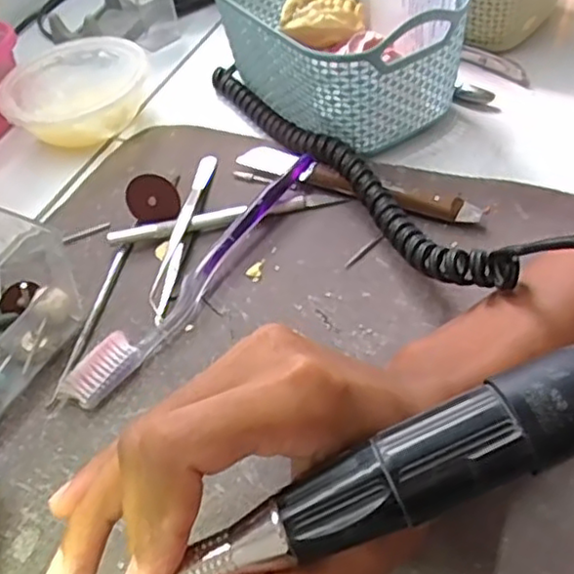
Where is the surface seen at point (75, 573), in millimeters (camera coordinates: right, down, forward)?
(-62, 84, 209)

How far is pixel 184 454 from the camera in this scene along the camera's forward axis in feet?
0.60

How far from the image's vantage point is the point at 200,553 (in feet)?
0.65

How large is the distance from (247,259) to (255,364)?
163mm

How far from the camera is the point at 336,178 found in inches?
15.33

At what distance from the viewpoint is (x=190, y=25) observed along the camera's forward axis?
560mm

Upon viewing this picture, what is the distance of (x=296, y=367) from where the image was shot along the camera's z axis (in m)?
0.20

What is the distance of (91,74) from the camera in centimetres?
45.8

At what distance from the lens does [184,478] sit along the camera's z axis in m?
0.18

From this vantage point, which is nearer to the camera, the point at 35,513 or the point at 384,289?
the point at 35,513

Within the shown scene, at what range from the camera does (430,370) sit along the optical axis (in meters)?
0.27

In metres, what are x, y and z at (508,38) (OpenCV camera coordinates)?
(0.161, -0.180, 0.471)

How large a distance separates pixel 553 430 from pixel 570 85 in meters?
0.35

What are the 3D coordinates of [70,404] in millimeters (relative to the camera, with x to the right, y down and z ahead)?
(-101, 54, 323)

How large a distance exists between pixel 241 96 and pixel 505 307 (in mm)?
267

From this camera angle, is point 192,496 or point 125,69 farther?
point 125,69

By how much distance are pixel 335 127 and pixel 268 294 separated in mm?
116

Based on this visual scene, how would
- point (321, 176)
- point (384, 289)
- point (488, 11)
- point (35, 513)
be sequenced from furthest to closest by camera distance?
point (488, 11), point (321, 176), point (384, 289), point (35, 513)

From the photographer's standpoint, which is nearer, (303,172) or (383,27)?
(303,172)

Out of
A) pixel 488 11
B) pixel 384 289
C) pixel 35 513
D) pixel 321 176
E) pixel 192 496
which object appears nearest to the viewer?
pixel 192 496

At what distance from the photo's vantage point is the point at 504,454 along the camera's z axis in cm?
18.8

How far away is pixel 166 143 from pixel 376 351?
0.22 metres

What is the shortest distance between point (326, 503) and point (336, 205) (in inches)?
9.01
